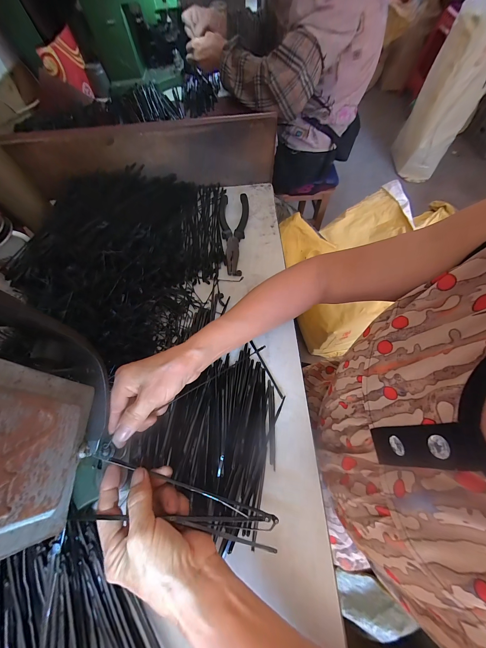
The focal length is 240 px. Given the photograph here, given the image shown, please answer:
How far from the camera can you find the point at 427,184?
5.126 ft

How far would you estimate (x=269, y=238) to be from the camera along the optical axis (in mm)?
442

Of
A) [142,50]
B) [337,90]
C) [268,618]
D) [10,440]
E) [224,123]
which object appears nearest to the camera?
[10,440]

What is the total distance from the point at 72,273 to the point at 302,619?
48.6cm

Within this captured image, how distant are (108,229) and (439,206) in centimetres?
109.6

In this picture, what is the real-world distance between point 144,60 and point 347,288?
0.98 m

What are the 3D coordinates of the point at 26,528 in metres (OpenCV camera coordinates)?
(-0.116, 0.110, 0.128)

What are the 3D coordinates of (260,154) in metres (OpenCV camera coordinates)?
(0.034, -0.328, 0.459)

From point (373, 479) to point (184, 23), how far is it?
3.646 ft

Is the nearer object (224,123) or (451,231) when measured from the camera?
(451,231)

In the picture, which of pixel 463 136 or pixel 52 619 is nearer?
pixel 52 619

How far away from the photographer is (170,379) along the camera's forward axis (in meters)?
0.24

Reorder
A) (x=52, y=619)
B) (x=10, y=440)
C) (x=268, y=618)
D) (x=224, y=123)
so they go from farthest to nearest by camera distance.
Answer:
(x=224, y=123), (x=52, y=619), (x=268, y=618), (x=10, y=440)

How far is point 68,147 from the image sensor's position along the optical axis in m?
0.43

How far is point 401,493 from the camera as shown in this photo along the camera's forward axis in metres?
0.19

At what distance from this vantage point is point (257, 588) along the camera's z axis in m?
0.24

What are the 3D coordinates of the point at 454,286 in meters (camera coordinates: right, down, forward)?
(0.165, -0.029, 0.186)

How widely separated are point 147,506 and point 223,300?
27.2cm

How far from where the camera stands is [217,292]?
393 mm

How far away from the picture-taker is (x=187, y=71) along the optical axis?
0.73m

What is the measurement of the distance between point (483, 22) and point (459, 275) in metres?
1.70

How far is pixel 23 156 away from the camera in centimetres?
43.4

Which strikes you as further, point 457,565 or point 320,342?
point 320,342
